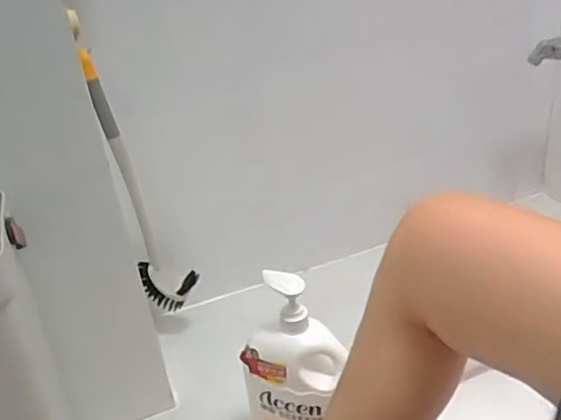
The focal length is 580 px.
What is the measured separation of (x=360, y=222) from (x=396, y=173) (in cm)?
13.1

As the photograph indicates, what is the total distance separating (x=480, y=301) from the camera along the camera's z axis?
466mm

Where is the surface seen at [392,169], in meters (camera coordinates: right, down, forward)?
(0.233, -0.083, 1.205)

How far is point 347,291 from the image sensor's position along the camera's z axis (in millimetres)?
1288

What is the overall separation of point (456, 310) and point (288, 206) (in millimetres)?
722

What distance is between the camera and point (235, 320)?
3.878 ft

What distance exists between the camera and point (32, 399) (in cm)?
61.8

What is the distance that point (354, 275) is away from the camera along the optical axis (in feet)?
4.223

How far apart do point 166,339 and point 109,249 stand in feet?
0.695

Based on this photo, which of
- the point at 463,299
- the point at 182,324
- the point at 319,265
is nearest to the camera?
the point at 463,299

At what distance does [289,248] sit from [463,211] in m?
0.781

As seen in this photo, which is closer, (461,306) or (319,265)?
(461,306)

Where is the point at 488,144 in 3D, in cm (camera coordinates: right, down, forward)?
(44.8, -14.0, 124.8)

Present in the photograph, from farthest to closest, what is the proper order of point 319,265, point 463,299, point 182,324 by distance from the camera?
point 319,265
point 182,324
point 463,299

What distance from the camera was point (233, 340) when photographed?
1.172 m

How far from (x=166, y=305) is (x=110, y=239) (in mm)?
154

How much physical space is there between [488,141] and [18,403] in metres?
1.018

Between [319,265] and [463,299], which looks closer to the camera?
[463,299]

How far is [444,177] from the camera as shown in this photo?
4.157ft

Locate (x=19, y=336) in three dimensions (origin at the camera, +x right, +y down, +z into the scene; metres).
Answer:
(-0.263, 0.128, 0.586)

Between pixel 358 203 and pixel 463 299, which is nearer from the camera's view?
pixel 463 299

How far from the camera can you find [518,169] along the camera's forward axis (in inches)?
51.59

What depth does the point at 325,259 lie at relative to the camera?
49.74 inches
